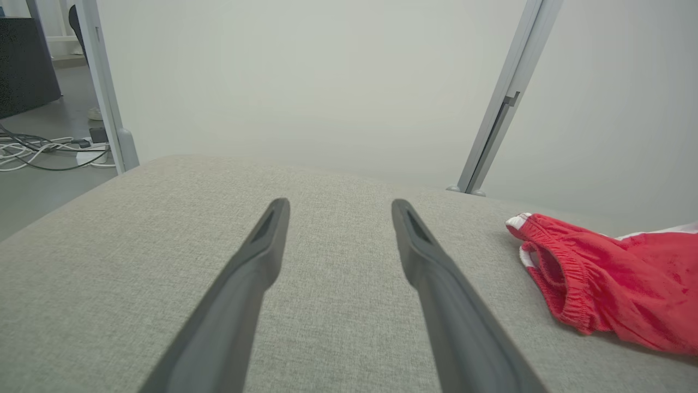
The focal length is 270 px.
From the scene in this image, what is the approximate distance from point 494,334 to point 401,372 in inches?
5.79

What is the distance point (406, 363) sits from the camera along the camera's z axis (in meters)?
0.179

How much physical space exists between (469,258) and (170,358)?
27.7cm

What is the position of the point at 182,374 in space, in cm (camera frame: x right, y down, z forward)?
(-3.1, 3.5, 4.9)

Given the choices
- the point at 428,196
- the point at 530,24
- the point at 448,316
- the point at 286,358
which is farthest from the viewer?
the point at 530,24

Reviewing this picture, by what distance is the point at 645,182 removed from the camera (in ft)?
2.132

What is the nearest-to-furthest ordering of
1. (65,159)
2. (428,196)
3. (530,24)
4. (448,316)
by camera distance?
(448,316) → (428,196) → (530,24) → (65,159)

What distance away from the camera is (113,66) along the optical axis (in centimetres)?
66.8

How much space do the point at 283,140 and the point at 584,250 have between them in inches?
25.35

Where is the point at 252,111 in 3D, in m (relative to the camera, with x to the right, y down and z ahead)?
(-0.245, -0.203, 0.685)

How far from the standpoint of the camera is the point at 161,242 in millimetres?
247

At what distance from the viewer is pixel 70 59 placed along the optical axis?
2159 mm

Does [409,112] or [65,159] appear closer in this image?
[409,112]

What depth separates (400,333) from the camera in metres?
0.196

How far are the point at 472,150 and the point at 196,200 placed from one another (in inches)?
24.37

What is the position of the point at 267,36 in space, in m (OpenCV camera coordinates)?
(-0.182, -0.348, 0.597)

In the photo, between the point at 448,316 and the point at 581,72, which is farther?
the point at 581,72

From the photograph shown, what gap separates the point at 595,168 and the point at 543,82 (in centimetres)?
27.5

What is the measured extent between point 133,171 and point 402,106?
0.539 meters

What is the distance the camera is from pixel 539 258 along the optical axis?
254 mm

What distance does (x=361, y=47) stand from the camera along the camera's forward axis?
0.587 meters

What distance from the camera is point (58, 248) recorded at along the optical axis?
0.228m

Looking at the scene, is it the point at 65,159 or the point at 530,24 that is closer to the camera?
the point at 530,24
